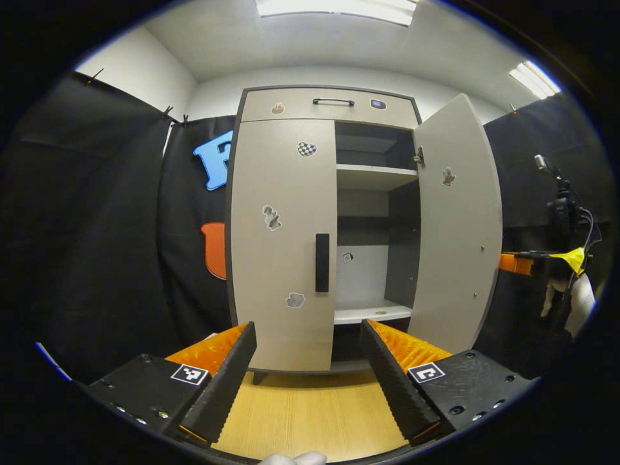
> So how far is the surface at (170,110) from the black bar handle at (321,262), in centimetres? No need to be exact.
123 cm.
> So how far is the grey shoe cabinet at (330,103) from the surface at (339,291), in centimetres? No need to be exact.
71 cm.
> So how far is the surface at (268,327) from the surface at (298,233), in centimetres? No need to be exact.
28 cm.
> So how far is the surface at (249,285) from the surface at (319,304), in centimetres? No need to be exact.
18 cm.
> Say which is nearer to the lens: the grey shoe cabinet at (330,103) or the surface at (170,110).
The grey shoe cabinet at (330,103).
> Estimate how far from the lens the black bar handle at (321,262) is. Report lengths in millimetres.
456 mm.
